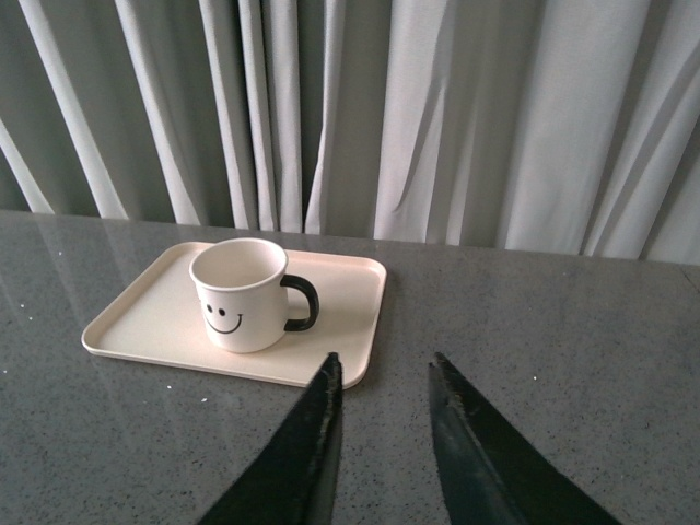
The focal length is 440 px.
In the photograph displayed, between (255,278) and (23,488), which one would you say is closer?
(23,488)

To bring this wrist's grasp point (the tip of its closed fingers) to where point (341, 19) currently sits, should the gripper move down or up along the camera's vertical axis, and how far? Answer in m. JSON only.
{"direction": "up", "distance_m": 0.302}

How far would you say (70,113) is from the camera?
24.12 inches

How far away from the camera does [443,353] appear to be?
44.4 centimetres

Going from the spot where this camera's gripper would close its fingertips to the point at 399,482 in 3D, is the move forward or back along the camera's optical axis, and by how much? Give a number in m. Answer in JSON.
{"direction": "forward", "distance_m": 0.227}

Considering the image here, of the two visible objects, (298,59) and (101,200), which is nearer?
(298,59)

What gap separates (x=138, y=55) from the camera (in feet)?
1.788

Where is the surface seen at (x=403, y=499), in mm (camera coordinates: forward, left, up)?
(316, -38, -169)

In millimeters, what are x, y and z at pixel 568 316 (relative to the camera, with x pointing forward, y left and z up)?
(497, -250, -56)

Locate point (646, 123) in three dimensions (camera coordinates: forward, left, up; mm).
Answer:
(476, -327, 160)

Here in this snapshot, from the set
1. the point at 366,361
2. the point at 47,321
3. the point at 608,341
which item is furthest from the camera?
the point at 47,321

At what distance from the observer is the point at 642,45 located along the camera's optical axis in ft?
1.471

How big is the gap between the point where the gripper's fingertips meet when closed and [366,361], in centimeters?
33.6

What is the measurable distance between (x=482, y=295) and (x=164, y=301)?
38.7cm

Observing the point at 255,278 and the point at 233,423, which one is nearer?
the point at 233,423

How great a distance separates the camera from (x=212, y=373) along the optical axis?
1.392 feet

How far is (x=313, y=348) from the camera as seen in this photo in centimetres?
45.4

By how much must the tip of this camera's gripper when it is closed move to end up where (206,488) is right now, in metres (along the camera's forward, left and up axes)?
(0.223, 0.116, -0.143)

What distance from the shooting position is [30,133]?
0.663 metres

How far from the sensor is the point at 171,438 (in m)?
0.361

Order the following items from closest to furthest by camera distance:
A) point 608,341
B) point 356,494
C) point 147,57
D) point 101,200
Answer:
point 356,494 < point 608,341 < point 147,57 < point 101,200

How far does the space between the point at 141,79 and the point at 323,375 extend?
610 mm

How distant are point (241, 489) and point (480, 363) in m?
0.406

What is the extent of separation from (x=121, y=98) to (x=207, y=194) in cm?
17.7

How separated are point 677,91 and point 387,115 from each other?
30.9 centimetres

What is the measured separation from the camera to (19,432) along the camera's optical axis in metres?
0.364

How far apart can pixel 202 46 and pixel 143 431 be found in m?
0.472
